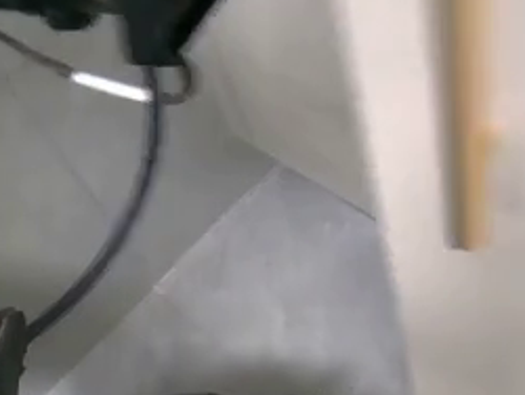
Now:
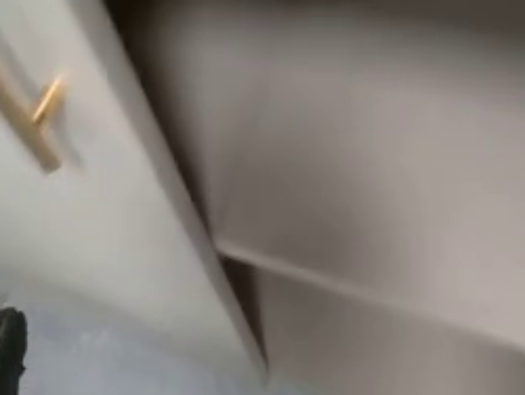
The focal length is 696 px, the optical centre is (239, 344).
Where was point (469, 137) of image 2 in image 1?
out of view
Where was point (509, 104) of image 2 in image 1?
out of view
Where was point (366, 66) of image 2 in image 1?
out of view
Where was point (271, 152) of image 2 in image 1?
out of view
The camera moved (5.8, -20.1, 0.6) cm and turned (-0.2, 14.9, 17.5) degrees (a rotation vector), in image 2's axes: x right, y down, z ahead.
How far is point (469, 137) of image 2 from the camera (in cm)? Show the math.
Match in image 1: out of view, so can't triangulate
Estimated depth: about 50.2 cm
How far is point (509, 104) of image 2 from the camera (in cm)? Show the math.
Match in image 1: out of view, so can't triangulate
Estimated depth: about 50.6 cm
